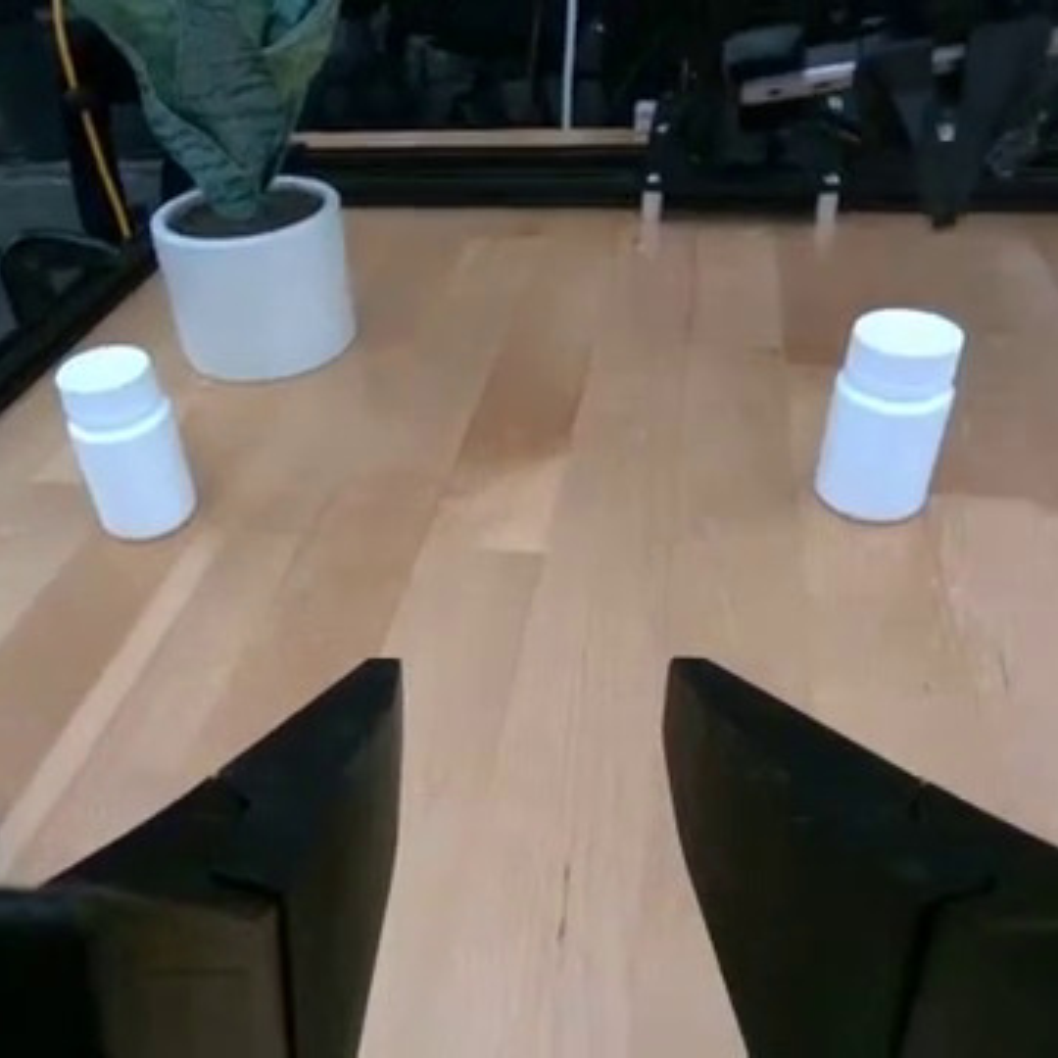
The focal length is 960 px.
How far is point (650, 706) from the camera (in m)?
0.294
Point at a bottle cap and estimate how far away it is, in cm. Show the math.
Location: (110, 395)
Opposite edges: (62, 403), (151, 373)
Size in pixels = √((151 − 62)² + (403 − 373)²) = 94 px
Physical size ≈ 3.4 cm
Depth = focal length × physical size / size in pixels = 960 × 3.4 / 94 = 34.7 cm
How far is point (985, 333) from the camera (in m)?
0.456
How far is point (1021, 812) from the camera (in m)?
0.255
